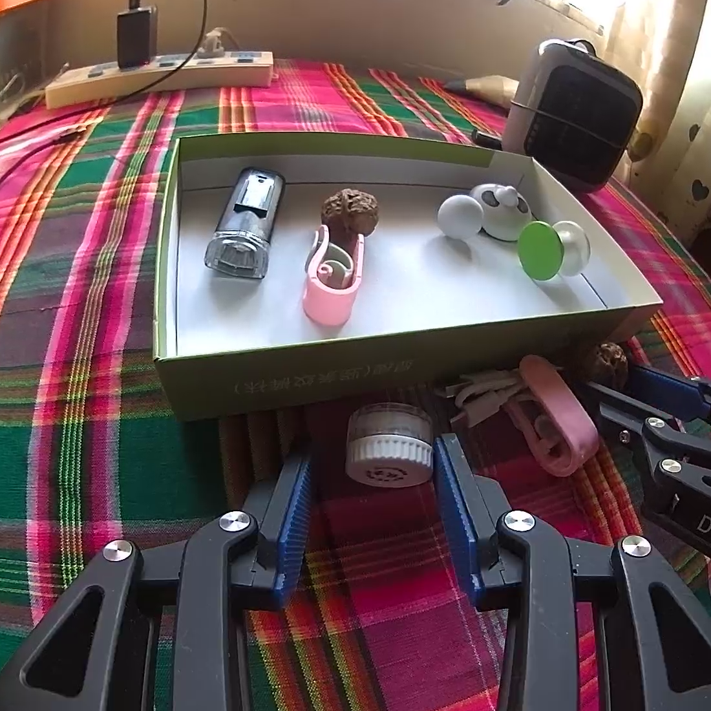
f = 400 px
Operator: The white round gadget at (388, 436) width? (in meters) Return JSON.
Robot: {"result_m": 0.024}
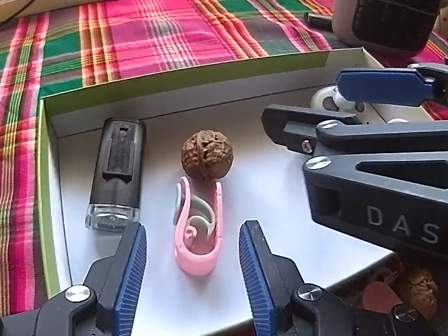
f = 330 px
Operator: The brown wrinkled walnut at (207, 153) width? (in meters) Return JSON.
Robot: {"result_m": 0.027}
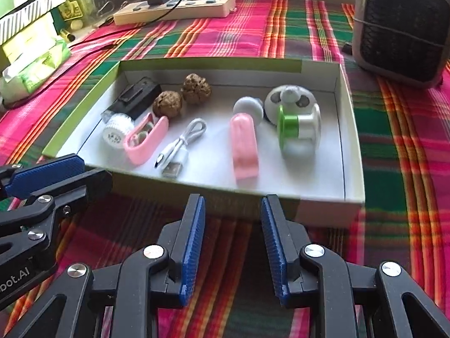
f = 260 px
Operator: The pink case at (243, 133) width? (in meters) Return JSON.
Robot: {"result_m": 0.018}
